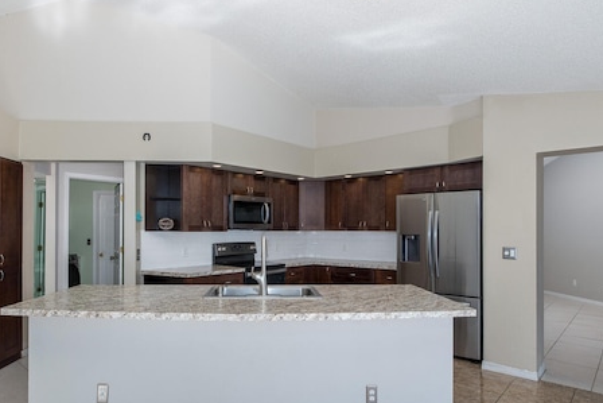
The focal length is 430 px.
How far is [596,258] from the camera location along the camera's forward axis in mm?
7546

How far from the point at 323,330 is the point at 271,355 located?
352mm

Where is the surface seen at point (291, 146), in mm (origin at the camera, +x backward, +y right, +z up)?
(-5418, -144, 685)

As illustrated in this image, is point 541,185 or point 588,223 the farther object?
point 588,223

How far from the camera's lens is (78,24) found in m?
4.08

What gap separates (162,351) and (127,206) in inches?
82.1

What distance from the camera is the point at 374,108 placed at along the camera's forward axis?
5.34m

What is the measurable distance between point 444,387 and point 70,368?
2.28 m

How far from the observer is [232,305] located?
243cm

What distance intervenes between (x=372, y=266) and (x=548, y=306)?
12.9 ft

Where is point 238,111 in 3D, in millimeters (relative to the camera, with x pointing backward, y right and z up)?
(-4583, -683, 959)

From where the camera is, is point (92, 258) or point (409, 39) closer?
point (409, 39)

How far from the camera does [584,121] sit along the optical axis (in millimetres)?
3744

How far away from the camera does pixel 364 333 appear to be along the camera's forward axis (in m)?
2.59

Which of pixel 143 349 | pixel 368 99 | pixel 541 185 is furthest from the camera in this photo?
pixel 368 99

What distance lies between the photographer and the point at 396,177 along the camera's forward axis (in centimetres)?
526

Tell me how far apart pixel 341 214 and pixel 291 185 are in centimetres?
78

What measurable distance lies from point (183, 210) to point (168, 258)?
686 millimetres

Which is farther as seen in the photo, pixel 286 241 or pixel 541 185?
pixel 286 241

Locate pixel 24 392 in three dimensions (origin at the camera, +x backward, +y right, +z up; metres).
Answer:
(-3.16, -2.22, -1.54)

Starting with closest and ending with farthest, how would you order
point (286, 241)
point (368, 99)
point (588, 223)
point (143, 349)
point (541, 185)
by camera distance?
1. point (143, 349)
2. point (541, 185)
3. point (368, 99)
4. point (286, 241)
5. point (588, 223)

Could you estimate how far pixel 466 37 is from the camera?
128 inches

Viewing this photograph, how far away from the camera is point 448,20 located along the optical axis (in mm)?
3098
